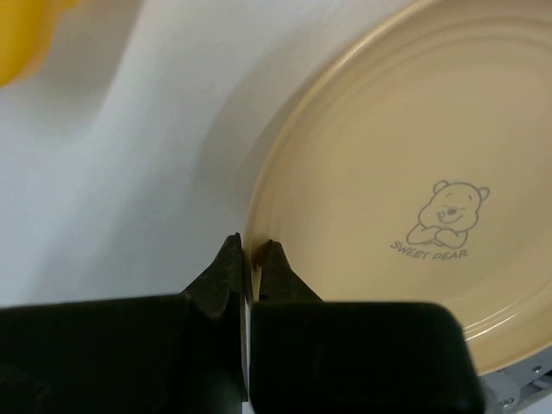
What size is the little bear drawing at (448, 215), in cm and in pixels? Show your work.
Real span ≈ 3.4 cm
Endpoints: (434, 243), (466, 183)
Apparent span = √((466 − 434)² + (243 − 183)²) = 68 px
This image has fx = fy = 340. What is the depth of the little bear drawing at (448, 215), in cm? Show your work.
Depth = focal length × real span / apparent span = 340 × 3.4 / 68 = 17.0 cm
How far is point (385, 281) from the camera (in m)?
0.178
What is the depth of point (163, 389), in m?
0.033
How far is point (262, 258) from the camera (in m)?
0.126
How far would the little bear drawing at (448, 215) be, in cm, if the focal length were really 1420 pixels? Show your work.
Depth = focal length × real span / apparent span = 1420 × 3.4 / 68 = 71.0 cm
